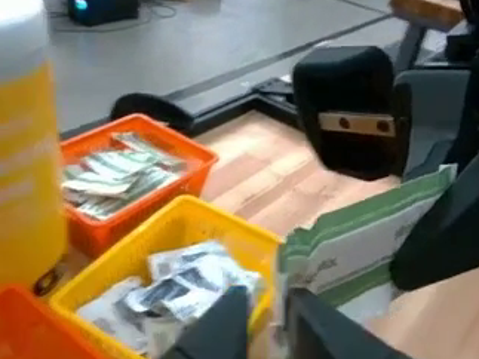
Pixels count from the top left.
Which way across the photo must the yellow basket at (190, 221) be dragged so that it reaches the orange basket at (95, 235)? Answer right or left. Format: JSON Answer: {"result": "left"}
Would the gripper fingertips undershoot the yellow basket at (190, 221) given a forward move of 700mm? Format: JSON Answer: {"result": false}
